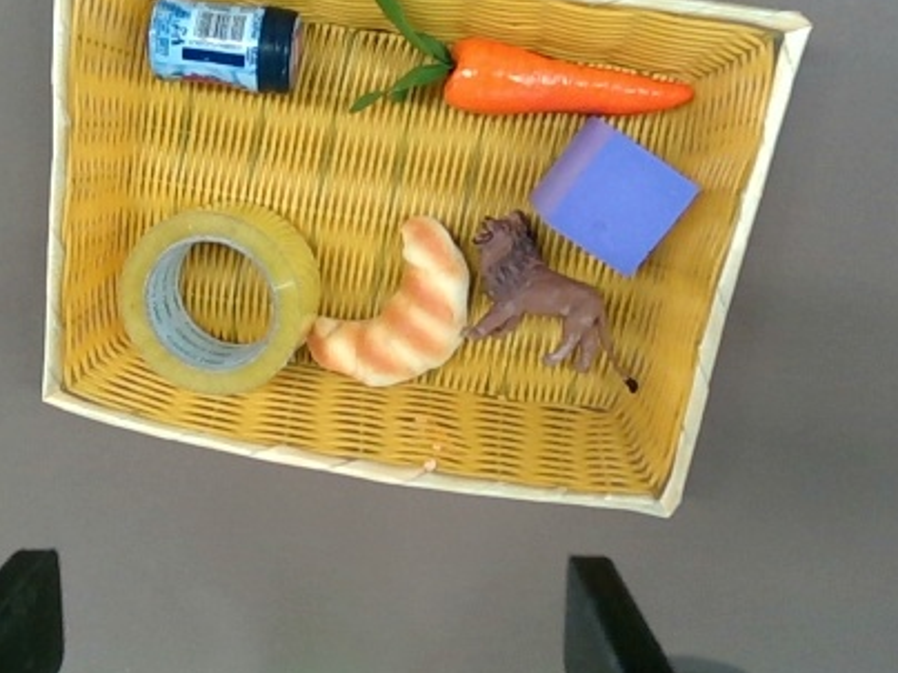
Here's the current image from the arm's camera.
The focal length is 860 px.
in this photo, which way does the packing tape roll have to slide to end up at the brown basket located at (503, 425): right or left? Right.
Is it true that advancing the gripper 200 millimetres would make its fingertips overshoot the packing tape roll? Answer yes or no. No.
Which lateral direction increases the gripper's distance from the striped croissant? Left.
